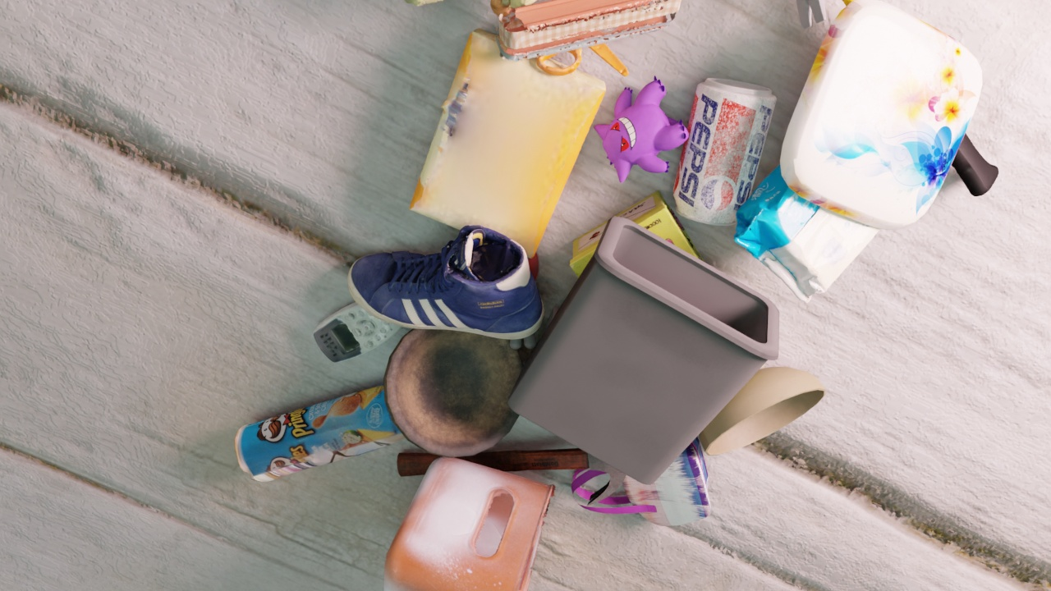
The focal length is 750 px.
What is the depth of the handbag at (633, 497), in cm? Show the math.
Opposite edges: (574, 493), (705, 460)
True span across the view ≈ 17.2 cm
Apparent span = √((705 - 574)² + (493 - 460)²) = 135 px
Distance from the camera = focal length × true span / apparent span = 750 × 17.2 / 135 = 95.6 cm
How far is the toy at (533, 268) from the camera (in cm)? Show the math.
Opposite edges: (536, 254), (514, 349)
True span across the view ≈ 11.2 cm
Apparent span = √((536 - 514)² + (349 - 254)²) = 98 px
Distance from the camera = focal length × true span / apparent span = 750 × 11.2 / 98 = 85.7 cm
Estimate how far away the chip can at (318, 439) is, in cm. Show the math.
Opposite edges: (238, 459), (390, 414)
True span across the view ≈ 19.9 cm
Apparent span = √((390 - 238)² + (459 - 414)²) = 159 px
Distance from the camera = focal length × true span / apparent span = 750 × 19.9 / 159 = 93.9 cm
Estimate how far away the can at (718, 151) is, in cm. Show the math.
Opposite edges: (739, 81), (704, 223)
True span across the view ≈ 15.0 cm
Apparent span = √((739 - 704)² + (223 - 81)²) = 146 px
Distance from the camera = focal length × true span / apparent span = 750 × 15.0 / 146 = 77.1 cm
